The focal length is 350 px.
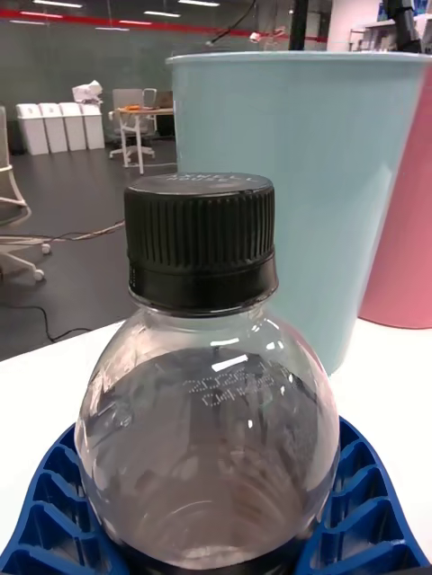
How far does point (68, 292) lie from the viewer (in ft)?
6.536

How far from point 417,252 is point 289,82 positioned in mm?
207

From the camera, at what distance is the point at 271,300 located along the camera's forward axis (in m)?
0.232

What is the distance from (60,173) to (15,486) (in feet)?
16.457

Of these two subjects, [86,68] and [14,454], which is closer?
[14,454]

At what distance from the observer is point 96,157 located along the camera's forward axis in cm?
543.8

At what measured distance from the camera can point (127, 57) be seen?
599.1cm

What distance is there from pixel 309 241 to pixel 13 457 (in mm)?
232

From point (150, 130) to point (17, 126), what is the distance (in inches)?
79.87

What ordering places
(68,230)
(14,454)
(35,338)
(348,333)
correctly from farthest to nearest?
(68,230), (35,338), (348,333), (14,454)

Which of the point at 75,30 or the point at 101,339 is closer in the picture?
the point at 101,339

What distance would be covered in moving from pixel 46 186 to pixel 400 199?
442.7 centimetres

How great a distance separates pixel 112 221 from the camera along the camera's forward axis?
3.017 metres

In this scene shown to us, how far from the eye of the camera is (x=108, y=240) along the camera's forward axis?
265.0 centimetres

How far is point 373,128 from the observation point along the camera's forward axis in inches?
7.16

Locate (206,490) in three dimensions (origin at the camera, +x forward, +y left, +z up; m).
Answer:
(0.084, 0.002, -0.048)

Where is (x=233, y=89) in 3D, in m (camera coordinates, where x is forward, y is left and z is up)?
(0.176, -0.010, 0.100)

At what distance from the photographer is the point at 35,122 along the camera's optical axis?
5.210 m

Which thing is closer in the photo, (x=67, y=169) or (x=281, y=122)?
(x=281, y=122)

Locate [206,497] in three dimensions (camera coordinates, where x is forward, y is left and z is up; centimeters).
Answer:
(8.4, 0.2, -5.0)

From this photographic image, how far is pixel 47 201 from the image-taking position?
11.519 ft

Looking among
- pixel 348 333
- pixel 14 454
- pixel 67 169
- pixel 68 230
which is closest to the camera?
pixel 14 454

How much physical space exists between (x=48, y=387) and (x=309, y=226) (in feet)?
0.759
